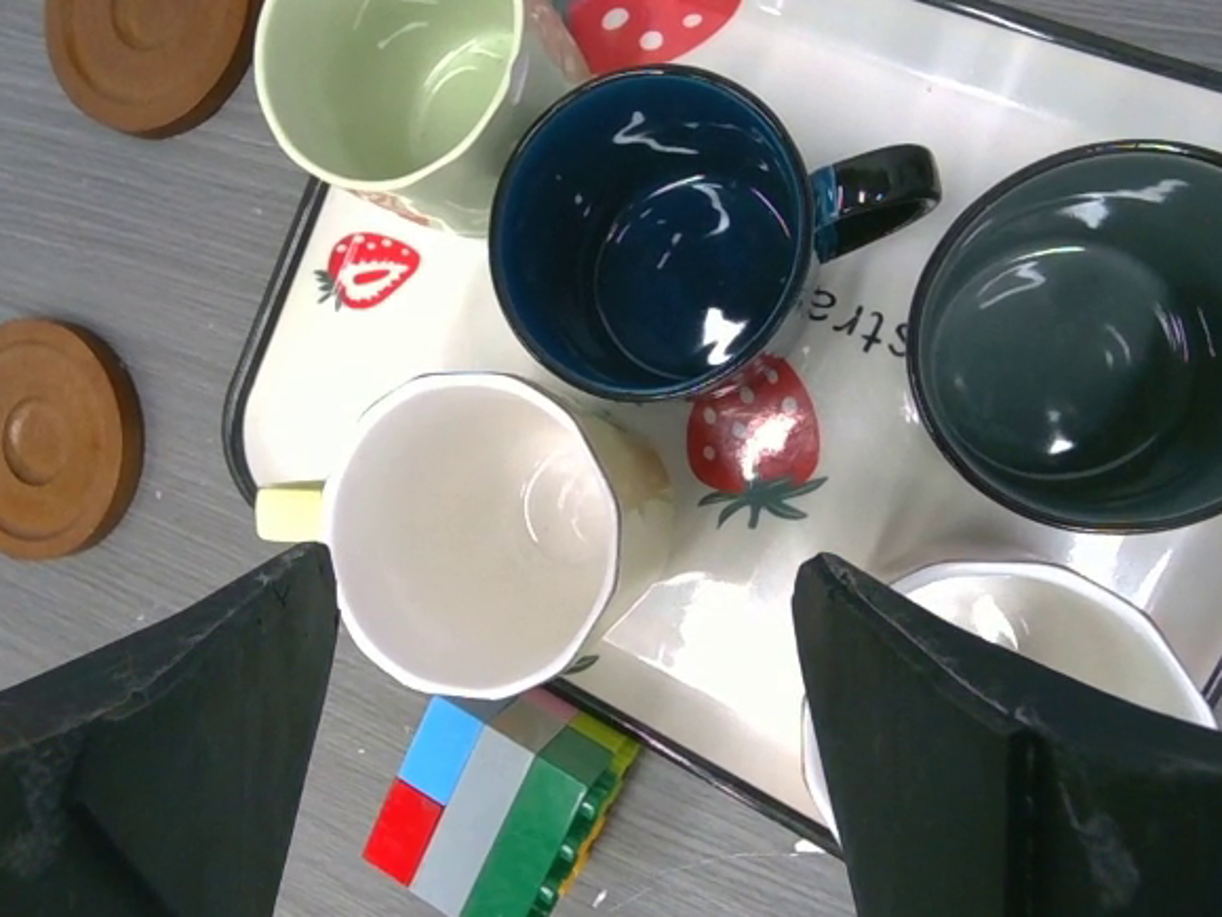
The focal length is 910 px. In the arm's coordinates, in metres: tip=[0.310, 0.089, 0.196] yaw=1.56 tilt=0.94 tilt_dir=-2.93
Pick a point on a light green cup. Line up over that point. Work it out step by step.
Light green cup: at (422, 57)
Spot straight below the gripper: (720, 526)
Error right in the picture ≈ -0.100 m
Error up in the picture ≈ 0.167 m
Picture right, in the arm's axes = (cos(yaw), sin(yaw)) = (cos(1.56), sin(1.56)) = (0.011, 1.000)
Picture up, in the arm's axes = (-sin(yaw), cos(yaw)) = (-1.000, 0.011)
Move = error right · picture right + error up · picture up = -0.100 · (0.011, 1.000) + 0.167 · (-1.000, 0.011) = (-0.168, -0.098) m
New position = tip + move = (0.310, 0.089) + (-0.168, -0.098) = (0.142, -0.009) m
Distance to move = √((-0.168)² + (-0.098)²) = 0.194 m
Lined up to begin with (within 0.02 m)? 0.194 ≥ 0.02, so no
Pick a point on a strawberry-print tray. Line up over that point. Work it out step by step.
Strawberry-print tray: at (885, 62)
Spot straight below the gripper: (720, 526)
Error right in the picture ≈ 0.057 m
Error up in the picture ≈ 0.156 m
Picture right, in the arm's axes = (cos(yaw), sin(yaw)) = (cos(1.56), sin(1.56)) = (0.011, 1.000)
Picture up, in the arm's axes = (-sin(yaw), cos(yaw)) = (-1.000, 0.011)
Move = error right · picture right + error up · picture up = 0.057 · (0.011, 1.000) + 0.156 · (-1.000, 0.011) = (-0.155, 0.059) m
New position = tip + move = (0.310, 0.089) + (-0.155, 0.059) = (0.155, 0.148) m
Distance to move = √((-0.155)² + 0.059²) = 0.166 m
Lined up to begin with (within 0.02 m)? 0.166 ≥ 0.02, so no
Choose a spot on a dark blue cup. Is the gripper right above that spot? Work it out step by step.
Dark blue cup: at (668, 224)
Spot straight below the gripper: (720, 526)
Error right in the picture ≈ -0.014 m
Error up in the picture ≈ 0.103 m
Picture right, in the arm's axes = (cos(yaw), sin(yaw)) = (cos(1.56), sin(1.56)) = (0.011, 1.000)
Picture up, in the arm's axes = (-sin(yaw), cos(yaw)) = (-1.000, 0.011)
Move = error right · picture right + error up · picture up = -0.014 · (0.011, 1.000) + 0.103 · (-1.000, 0.011) = (-0.103, -0.013) m
New position = tip + move = (0.310, 0.089) + (-0.103, -0.013) = (0.207, 0.076) m
Distance to move = √((-0.103)² + (-0.013)²) = 0.104 m
Lined up (within 0.02 m)? 0.104 ≥ 0.02, so no
